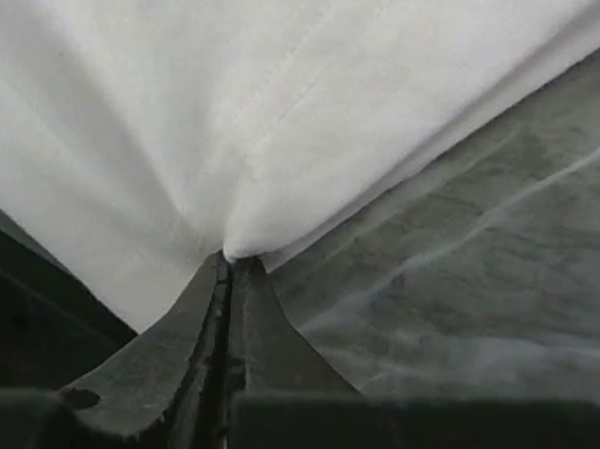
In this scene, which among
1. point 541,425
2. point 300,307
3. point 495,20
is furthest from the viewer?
point 300,307

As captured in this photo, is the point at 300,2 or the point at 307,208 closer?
the point at 300,2

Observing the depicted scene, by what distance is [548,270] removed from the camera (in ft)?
0.420

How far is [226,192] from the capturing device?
137mm

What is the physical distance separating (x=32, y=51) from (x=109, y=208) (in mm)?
38

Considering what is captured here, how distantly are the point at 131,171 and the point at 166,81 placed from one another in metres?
0.024

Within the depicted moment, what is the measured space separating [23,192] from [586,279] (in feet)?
0.401

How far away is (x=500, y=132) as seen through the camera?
115 millimetres

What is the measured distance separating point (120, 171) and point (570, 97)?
8.8cm

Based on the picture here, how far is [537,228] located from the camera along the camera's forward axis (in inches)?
4.85

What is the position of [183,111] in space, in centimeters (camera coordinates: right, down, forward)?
(-2.2, -2.2, 13.0)

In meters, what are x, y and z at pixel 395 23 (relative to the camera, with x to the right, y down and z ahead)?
(0.015, -0.031, 0.106)

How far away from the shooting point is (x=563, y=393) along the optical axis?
145 millimetres

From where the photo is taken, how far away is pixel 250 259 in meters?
0.138

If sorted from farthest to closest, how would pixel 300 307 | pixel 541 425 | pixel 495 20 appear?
pixel 300 307, pixel 495 20, pixel 541 425

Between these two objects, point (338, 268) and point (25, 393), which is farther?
point (338, 268)

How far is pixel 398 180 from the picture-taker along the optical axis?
0.126 m

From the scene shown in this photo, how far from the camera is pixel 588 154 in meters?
0.112

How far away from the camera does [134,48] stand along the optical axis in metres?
0.125

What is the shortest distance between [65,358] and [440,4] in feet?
0.448

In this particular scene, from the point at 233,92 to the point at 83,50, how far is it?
0.102 ft

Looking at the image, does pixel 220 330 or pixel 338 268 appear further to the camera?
pixel 338 268

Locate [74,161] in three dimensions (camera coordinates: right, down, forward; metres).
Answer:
(-0.049, -0.014, 0.148)
